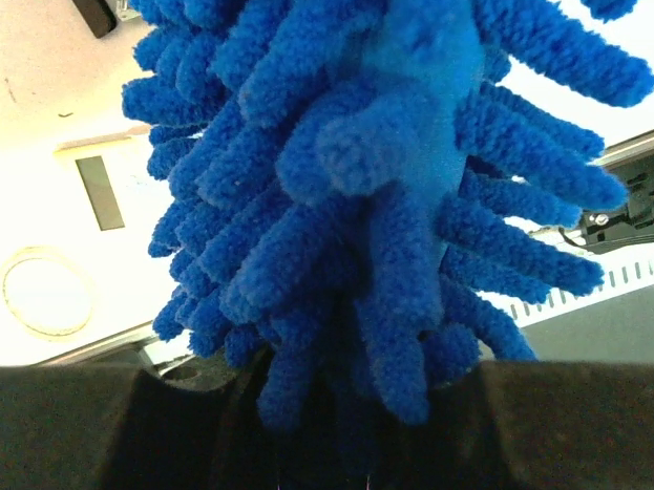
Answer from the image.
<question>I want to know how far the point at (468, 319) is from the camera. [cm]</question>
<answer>Looks like 8 centimetres.</answer>
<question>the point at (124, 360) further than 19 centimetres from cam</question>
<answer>yes</answer>
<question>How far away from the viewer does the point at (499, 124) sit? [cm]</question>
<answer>I'd estimate 7 centimetres.</answer>
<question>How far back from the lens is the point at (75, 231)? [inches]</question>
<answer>Somewhere near 14 inches.</answer>
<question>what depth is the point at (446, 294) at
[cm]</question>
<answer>The camera is 8 centimetres from the point at (446, 294).</answer>
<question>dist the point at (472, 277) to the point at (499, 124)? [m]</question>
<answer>Somewhere around 0.03 metres.</answer>
